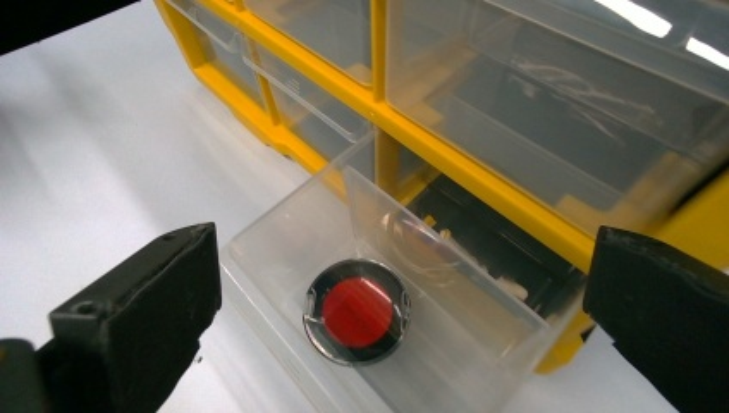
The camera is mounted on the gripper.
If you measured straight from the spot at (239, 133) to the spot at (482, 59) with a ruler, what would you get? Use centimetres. 26.5cm
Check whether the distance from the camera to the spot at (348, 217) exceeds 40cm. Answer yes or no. No
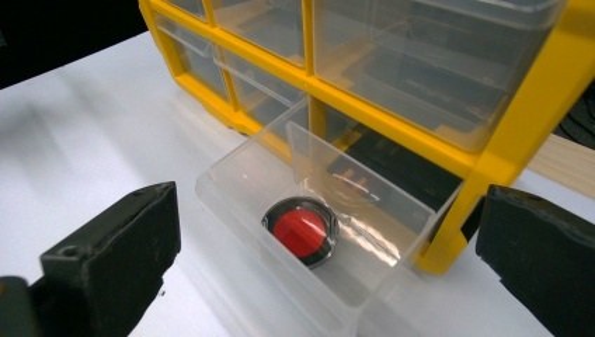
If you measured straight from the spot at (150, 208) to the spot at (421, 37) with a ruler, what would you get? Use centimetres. 13.5cm
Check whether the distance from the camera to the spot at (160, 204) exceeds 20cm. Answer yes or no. No
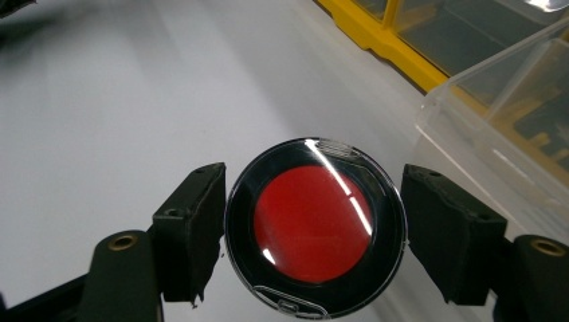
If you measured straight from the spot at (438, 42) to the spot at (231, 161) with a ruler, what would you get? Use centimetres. 18.5cm
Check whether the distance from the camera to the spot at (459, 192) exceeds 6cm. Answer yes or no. Yes
